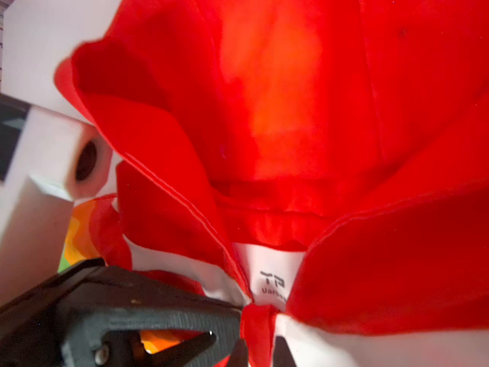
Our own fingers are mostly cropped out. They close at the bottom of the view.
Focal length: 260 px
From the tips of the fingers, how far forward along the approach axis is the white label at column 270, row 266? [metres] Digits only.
0.04
